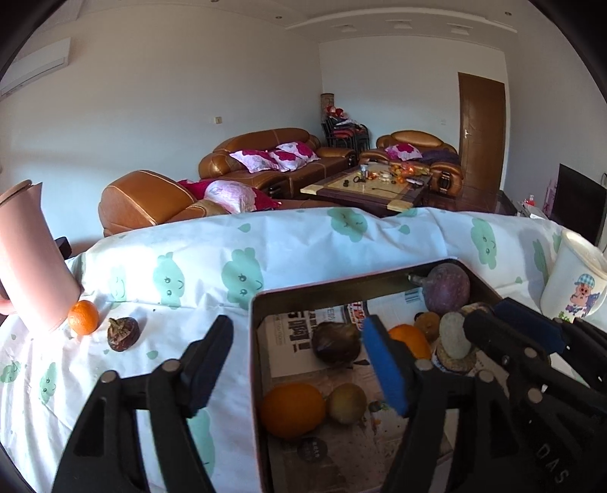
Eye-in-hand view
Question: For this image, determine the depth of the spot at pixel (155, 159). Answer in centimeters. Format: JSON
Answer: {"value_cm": 186.0}

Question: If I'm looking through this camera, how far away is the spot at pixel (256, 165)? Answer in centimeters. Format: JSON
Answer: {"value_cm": 213.8}

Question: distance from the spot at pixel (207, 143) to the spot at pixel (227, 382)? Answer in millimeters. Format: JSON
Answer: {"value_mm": 2754}

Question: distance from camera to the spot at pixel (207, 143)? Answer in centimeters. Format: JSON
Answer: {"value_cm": 229.9}

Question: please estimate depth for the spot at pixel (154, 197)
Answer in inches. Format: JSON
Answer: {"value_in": 37.5}

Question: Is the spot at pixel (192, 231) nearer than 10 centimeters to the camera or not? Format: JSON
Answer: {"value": false}

